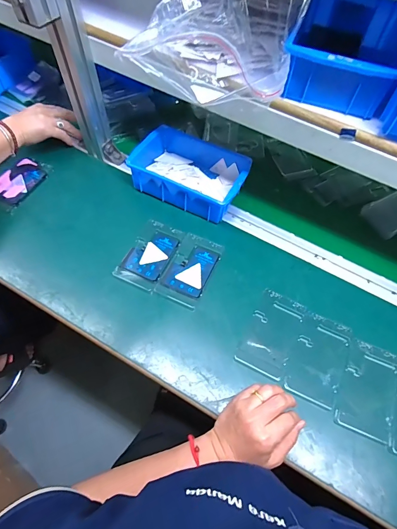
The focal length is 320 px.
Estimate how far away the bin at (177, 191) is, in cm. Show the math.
Endpoints: (134, 148), (238, 193)
Real size ≈ 21.9 cm
Apparent size = sqrt((238 - 134)^2 + (193 - 148)^2) = 113 px
Depth = focal length * real size / apparent size = 320 * 21.9 / 113 = 62.0 cm
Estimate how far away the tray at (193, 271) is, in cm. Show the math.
Endpoints: (205, 238), (173, 301)
Real size ≈ 11.9 cm
Apparent size = sqrt((205 - 173)^2 + (301 - 238)^2) = 71 px
Depth = focal length * real size / apparent size = 320 * 11.9 / 71 = 53.6 cm
